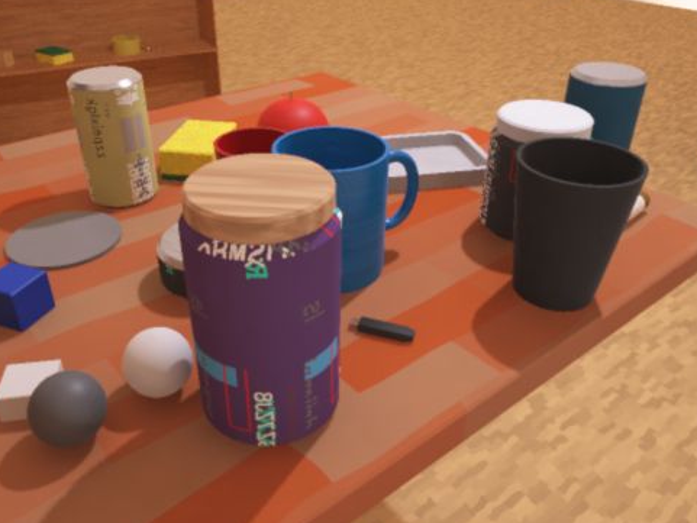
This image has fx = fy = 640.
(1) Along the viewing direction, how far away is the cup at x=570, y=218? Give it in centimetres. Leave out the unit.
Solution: 43.1
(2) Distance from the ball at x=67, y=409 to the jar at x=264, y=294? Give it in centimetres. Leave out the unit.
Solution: 13.2
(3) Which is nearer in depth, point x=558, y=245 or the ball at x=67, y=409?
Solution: ball at x=67, y=409
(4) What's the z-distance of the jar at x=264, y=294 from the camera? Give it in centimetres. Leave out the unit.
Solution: 30.5
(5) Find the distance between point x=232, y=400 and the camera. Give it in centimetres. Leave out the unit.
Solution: 34.6
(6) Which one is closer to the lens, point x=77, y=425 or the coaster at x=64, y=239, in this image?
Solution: point x=77, y=425
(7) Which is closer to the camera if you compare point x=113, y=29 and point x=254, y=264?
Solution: point x=254, y=264
